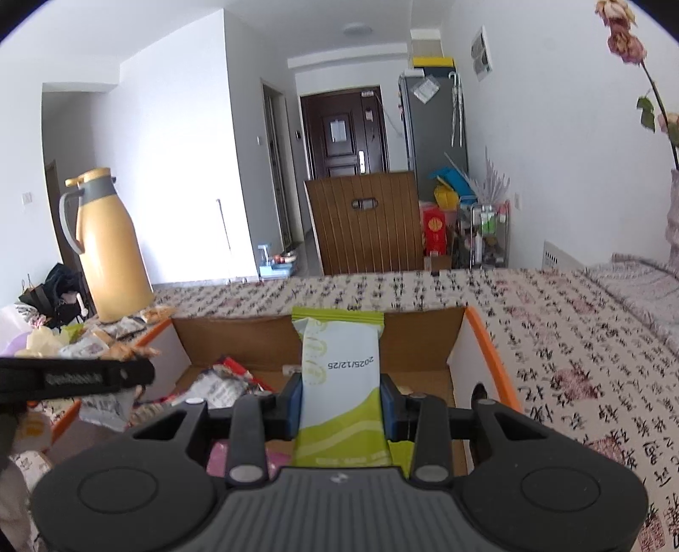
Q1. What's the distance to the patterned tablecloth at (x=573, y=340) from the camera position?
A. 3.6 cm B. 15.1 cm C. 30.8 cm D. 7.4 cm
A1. C

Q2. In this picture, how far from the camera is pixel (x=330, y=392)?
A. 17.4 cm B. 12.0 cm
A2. B

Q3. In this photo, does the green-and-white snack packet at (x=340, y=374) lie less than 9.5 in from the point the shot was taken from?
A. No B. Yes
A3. B

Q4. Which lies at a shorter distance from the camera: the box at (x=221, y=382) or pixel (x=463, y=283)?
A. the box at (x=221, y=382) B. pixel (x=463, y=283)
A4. A

